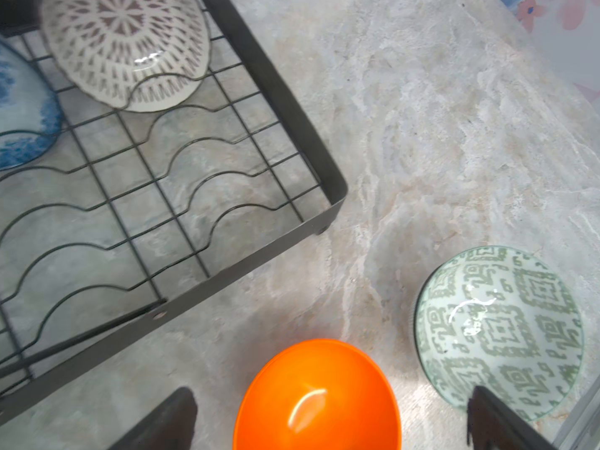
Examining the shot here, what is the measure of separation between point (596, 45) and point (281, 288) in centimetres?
54.6

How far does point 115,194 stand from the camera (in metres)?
0.272

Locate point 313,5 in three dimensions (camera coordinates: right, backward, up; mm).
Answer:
(20, -363, 254)

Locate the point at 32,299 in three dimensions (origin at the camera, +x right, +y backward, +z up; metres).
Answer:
(-0.208, -0.245, -0.056)

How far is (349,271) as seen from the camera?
0.886ft

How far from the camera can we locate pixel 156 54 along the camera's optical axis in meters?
0.290

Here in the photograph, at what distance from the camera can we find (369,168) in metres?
0.305

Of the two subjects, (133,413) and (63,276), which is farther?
(63,276)

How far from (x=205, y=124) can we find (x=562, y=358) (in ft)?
1.185

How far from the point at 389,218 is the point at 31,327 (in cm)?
31.5

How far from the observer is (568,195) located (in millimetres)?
316

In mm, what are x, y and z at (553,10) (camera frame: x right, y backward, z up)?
(385, -398, 302)

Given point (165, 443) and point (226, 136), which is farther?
point (226, 136)

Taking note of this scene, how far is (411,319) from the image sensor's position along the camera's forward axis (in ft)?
0.856

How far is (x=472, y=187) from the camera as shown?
0.308 meters

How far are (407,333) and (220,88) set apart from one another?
0.301 metres

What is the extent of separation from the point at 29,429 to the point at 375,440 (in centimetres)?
25.2

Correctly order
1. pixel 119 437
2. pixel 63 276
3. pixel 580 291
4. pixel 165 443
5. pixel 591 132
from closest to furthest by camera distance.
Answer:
1. pixel 165 443
2. pixel 119 437
3. pixel 63 276
4. pixel 580 291
5. pixel 591 132

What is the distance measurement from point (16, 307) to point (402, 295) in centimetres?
32.1

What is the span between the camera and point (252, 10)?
13.85 inches

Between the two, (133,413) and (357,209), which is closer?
(133,413)

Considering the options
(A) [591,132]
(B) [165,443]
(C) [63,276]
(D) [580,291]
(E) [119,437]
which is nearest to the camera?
(B) [165,443]

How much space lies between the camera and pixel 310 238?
27.6 cm
